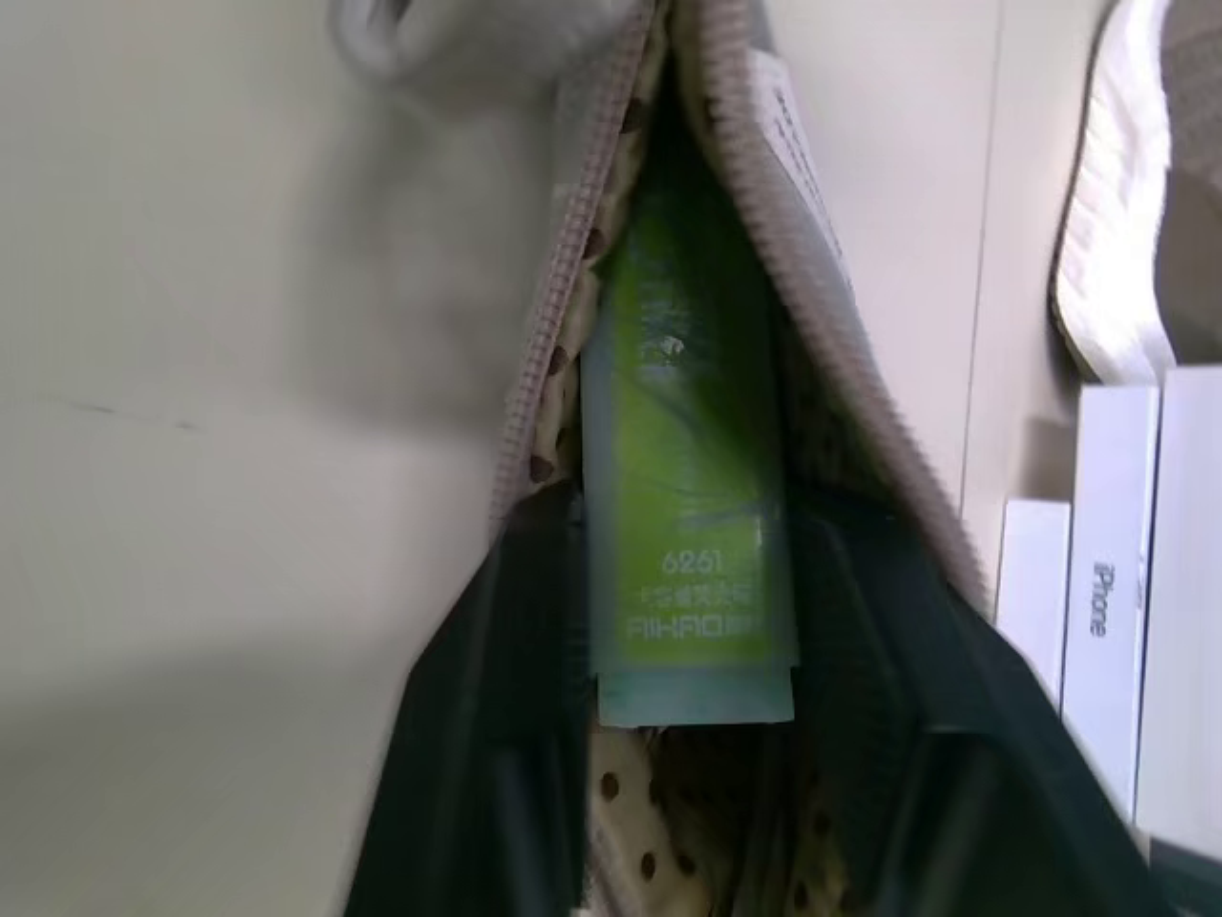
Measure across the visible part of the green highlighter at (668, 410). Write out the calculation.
Real span ≈ 2.3 cm
Endpoints: (582, 414), (777, 406)
Span in pixels = sqrt((777 - 582)^2 + (414 - 406)^2) = 195 px
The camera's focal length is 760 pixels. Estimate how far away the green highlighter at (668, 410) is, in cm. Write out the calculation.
Distance = focal length * real span / span in pixels = 760 * 2.3 / 195 = 9.0 cm
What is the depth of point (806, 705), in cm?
8.1
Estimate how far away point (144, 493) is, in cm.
10.1
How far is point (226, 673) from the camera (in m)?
0.108
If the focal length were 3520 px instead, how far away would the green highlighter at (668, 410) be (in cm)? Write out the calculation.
Distance = focal length * real span / span in pixels = 3520 * 2.3 / 195 = 41.5 cm
